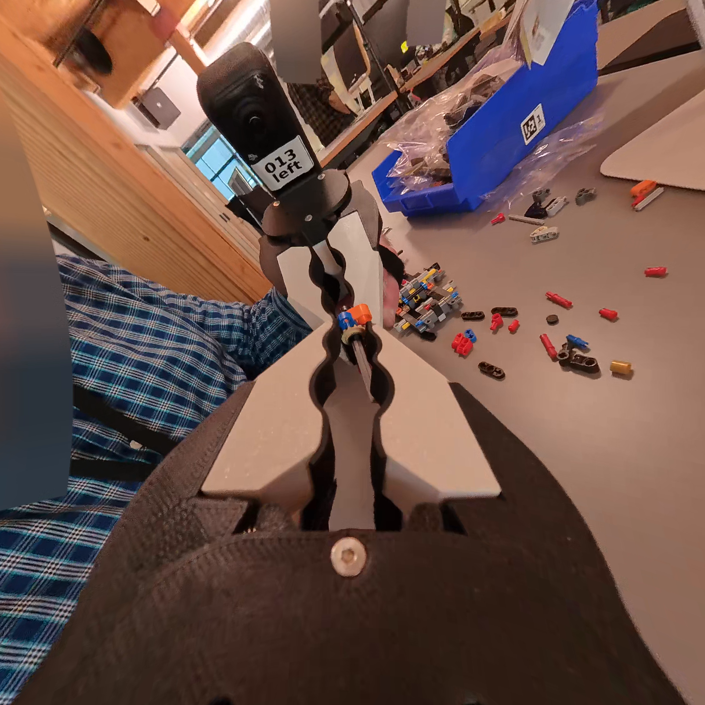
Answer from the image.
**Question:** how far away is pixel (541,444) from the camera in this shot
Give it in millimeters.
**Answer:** 185 millimeters

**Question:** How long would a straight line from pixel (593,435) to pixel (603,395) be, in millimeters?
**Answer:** 28 millimeters

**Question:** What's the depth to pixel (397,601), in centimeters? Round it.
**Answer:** 4 centimeters

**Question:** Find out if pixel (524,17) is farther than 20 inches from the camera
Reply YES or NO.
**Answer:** NO

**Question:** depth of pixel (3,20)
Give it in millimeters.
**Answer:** 534 millimeters

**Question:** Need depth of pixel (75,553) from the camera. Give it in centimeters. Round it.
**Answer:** 20 centimeters

